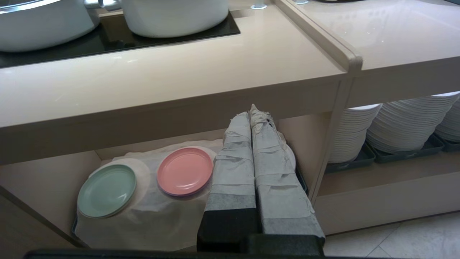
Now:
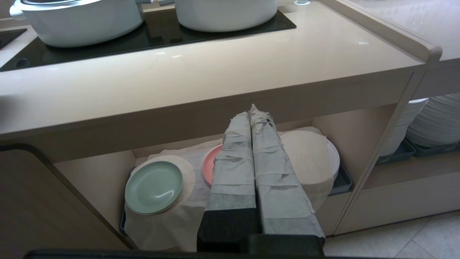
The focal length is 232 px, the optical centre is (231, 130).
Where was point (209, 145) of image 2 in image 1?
[173, 148]
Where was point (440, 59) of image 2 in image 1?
[362, 68]
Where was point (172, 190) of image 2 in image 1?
[125, 194]
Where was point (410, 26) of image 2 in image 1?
[352, 33]
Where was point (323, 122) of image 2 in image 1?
[284, 125]
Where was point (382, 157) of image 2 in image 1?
[342, 163]
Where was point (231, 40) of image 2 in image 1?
[173, 46]
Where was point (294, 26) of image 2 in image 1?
[238, 32]
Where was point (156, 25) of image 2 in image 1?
[110, 29]
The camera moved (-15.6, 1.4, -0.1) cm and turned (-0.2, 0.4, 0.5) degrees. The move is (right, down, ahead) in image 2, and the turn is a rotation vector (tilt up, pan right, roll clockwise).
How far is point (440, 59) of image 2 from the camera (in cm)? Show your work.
In image 1: (362, 68)
Lens distortion: small
Corrected for the turn = (362, 68) rotated by (0.2, -0.4, -0.5) degrees = (359, 66)
Shift in x = 359 - 440 = -81 px
Pixels from centre = 359 - 231 = 128 px
Depth = (focal length × move right - pixels from centre × move ahead) / shift = (232 × (-15.6) - 128 × (-0.1)) / (-81) = (-3619.2 - (-12.8)) / (-81) = -3606.4 / (-81) = 44.5 cm
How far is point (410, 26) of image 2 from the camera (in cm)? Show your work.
In image 1: (352, 33)
Lens distortion: small
Corrected for the turn = (352, 33) rotated by (0.2, -0.4, -0.5) degrees = (349, 31)
Shift in x = 349 - 410 = -61 px
Pixels from centre = 349 - 231 = 118 px
Depth = (focal length × move right - pixels from centre × move ahead) / shift = (232 × (-15.6) - 118 × (-0.1)) / (-61) = (-3619.2 - (-11.8)) / (-61) = -3607.4 / (-61) = 59.1 cm
